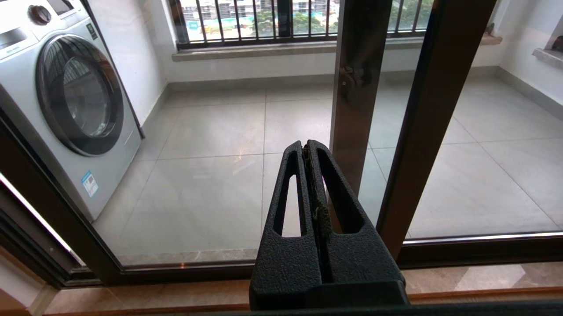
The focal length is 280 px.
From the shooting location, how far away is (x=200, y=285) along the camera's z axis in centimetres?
101.1

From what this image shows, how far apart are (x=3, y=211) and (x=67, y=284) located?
36.7cm

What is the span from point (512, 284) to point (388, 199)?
674 millimetres

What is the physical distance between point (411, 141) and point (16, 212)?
1.154m

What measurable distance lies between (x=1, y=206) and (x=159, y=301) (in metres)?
0.553

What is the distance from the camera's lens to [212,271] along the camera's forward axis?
3.296 feet

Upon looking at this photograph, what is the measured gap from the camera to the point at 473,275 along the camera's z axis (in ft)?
3.328

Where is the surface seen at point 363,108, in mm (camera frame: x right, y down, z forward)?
(159, -102, 560)

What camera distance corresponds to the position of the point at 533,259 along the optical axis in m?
1.035

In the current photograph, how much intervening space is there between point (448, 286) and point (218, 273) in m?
0.820

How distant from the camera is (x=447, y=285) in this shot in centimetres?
100.1

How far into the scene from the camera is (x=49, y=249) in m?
0.981

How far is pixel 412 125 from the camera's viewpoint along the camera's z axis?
0.587m

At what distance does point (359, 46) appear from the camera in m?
0.481

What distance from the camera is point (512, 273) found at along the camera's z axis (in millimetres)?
1017

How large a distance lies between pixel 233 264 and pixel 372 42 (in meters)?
0.839

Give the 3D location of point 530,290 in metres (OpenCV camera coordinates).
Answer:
(0.863, 0.460, 0.984)

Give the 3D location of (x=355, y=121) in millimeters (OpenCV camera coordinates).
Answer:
(148, -78, 585)
